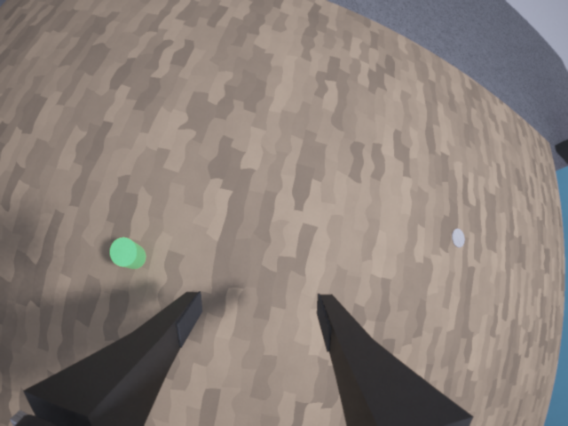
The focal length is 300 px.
Question: Tell me which of the coin at (458, 238) and the cylinder at (127, 254) sits nearer to the lens.
Answer: cylinder

Question: Check which of the surface at (433, 182) and the surface at (310, 343) is farther from the camera.
Answer: surface at (433, 182)

Question: Length of the straight line joining the coin at (458, 238) and the cylinder at (127, 254) in metres? Round it.
Answer: 0.32

